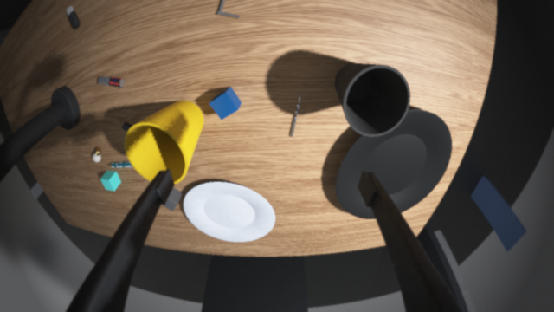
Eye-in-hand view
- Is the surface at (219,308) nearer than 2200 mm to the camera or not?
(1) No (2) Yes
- 2
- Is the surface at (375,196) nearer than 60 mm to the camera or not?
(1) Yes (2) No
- 2
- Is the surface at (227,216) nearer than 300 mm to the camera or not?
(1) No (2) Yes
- 1
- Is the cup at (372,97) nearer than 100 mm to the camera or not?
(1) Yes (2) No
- 2
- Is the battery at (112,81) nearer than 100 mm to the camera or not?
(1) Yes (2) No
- 2
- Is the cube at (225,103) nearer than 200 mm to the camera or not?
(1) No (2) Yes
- 1
